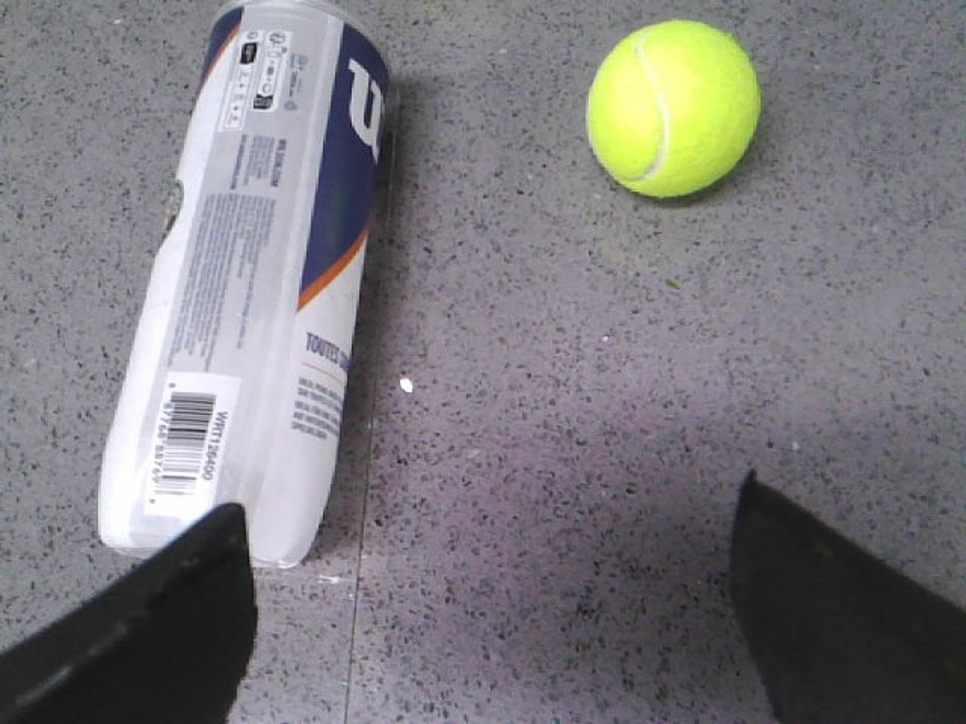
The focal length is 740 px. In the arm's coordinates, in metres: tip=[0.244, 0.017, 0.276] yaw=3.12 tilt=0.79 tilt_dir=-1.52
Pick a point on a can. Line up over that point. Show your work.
Can: at (233, 392)
Where the gripper would land: (533, 627)
Error right in the picture ≈ -0.089 m
Error up in the picture ≈ 0.067 m
Picture right, in the arm's axes = (cos(yaw), sin(yaw)) = (cos(3.12), sin(3.12)) = (-1.000, 0.022)
Picture up, in the arm's axes = (-sin(yaw), cos(yaw)) = (-0.022, -1.000)
Move = error right × picture right + error up × picture up = -0.089 × (-1.000, 0.022) + 0.067 × (-0.022, -1.000) = (0.088, -0.069) m
New position = tip + move = (0.244, 0.017) + (0.088, -0.069) = (0.332, -0.052) m
Length of the move = √(0.088² + (-0.069)²) = 0.112 m
Already lined up (within 0.02 m)? 0.112 ≥ 0.02, so no
